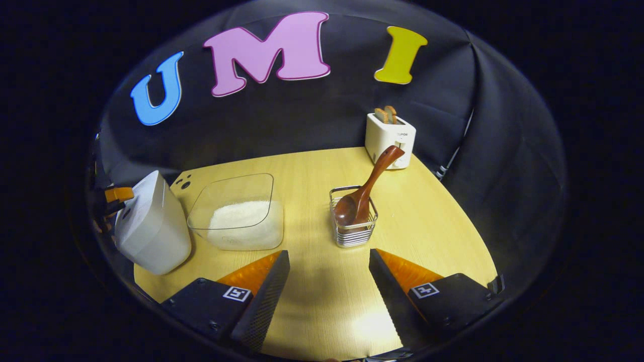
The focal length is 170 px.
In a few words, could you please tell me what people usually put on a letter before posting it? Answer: A postage stamp
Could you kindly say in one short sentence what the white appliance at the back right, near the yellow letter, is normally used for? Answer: It is normally used for toasting slices of bread.
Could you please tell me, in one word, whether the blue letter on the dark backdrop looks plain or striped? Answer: Plain
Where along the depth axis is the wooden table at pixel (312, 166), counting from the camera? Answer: 56.9 centimetres
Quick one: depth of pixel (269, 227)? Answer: 28.0 centimetres
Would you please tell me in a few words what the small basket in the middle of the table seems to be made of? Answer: Shiny metal wire
